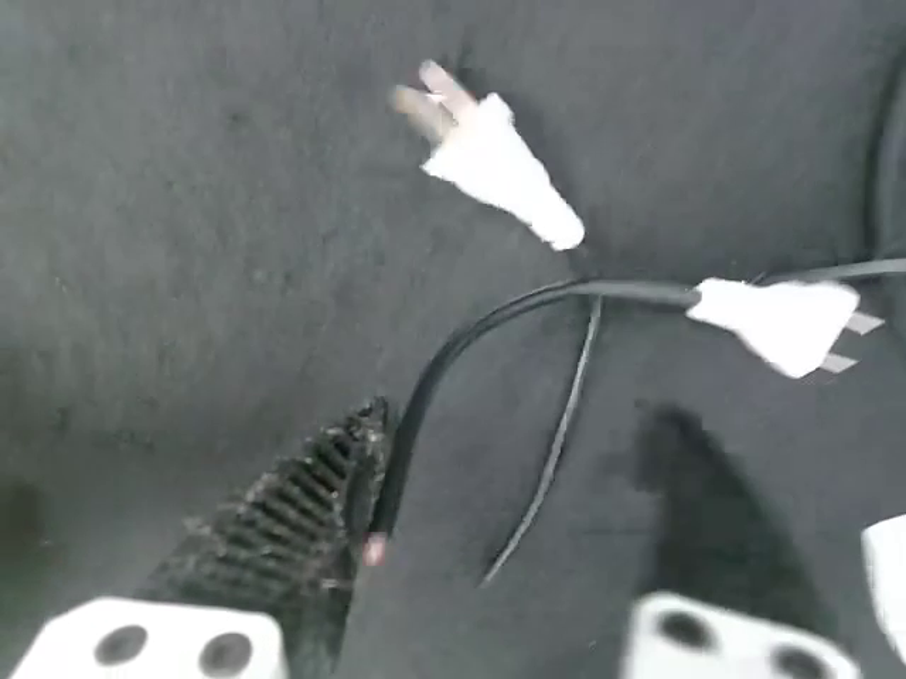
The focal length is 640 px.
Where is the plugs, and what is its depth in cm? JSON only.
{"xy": [499, 161], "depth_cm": 14.7}
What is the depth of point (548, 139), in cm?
16.3
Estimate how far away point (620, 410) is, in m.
0.198
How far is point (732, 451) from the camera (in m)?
0.204
